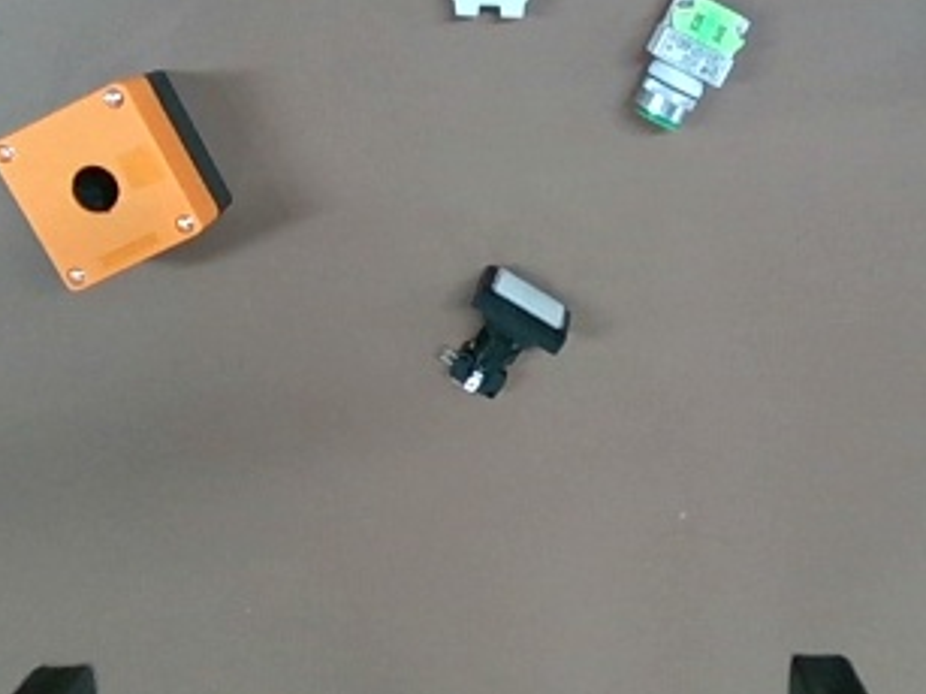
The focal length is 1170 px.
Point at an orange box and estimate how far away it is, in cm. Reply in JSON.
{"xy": [116, 185], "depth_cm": 53.5}
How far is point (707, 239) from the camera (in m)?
0.603
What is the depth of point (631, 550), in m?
0.645
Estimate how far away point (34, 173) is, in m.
0.525
